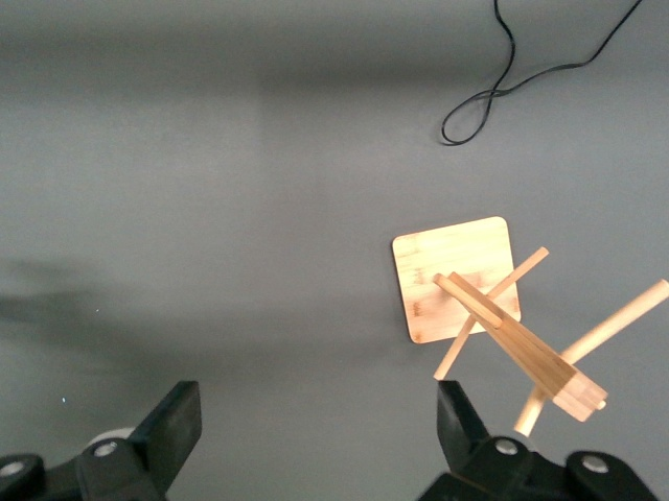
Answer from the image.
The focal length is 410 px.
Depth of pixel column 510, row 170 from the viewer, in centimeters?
It's about 56.1 centimeters away.
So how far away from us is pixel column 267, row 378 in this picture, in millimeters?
Approximately 617 millimeters.
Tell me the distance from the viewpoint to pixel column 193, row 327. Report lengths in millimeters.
The camera is 610 millimeters from pixel column 193, row 327.
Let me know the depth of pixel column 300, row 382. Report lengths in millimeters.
615 millimeters or so.
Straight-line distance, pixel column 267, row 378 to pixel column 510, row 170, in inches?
Estimated: 18.4 inches.
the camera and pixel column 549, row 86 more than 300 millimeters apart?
yes
